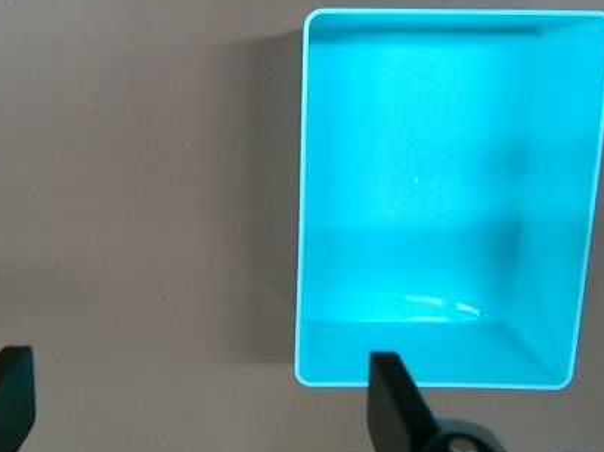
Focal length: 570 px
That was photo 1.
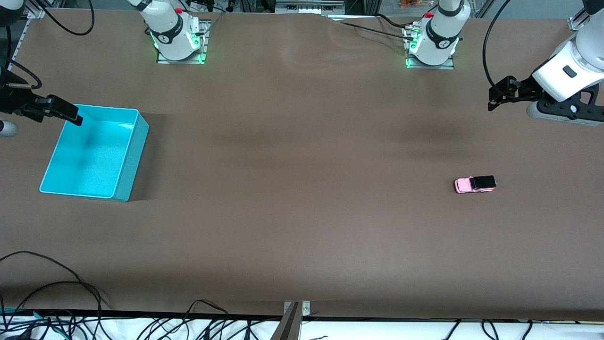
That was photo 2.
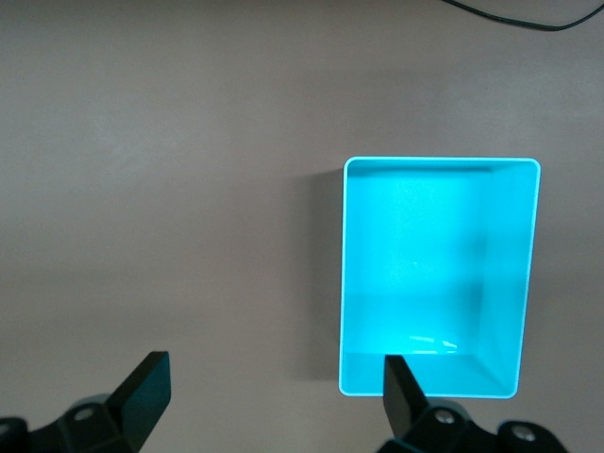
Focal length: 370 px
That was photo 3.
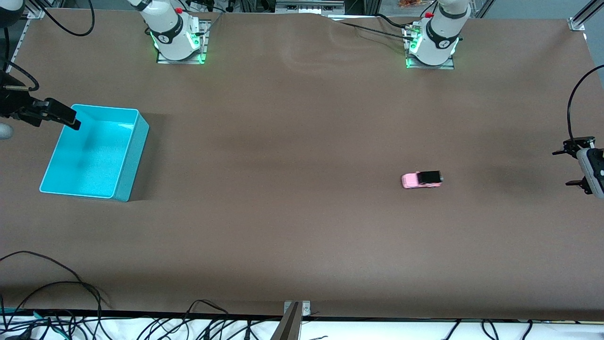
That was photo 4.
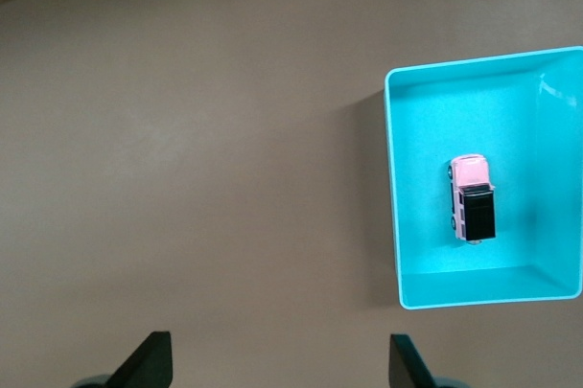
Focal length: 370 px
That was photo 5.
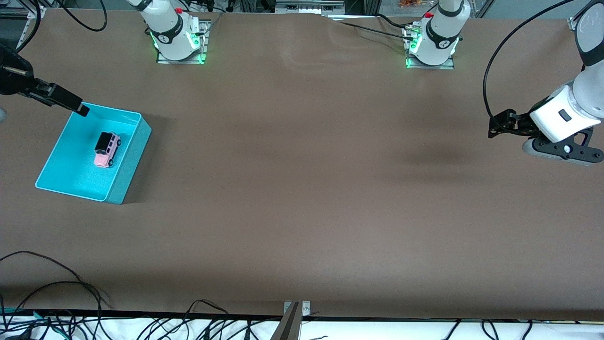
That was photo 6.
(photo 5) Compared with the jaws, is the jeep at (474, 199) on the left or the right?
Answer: The side of the gripper that the jeep at (474, 199) is on is the right.
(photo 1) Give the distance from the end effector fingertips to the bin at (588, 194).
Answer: The gap between the jaw tips and the bin at (588, 194) is about 16.4 inches.
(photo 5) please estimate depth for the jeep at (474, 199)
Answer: The z-distance from the camera to the jeep at (474, 199) is 20.7 inches.
